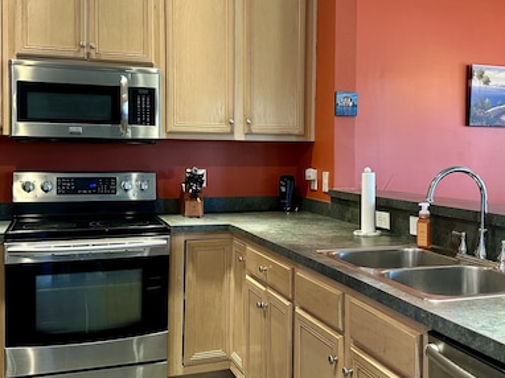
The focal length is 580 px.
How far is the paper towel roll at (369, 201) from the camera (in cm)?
264.5
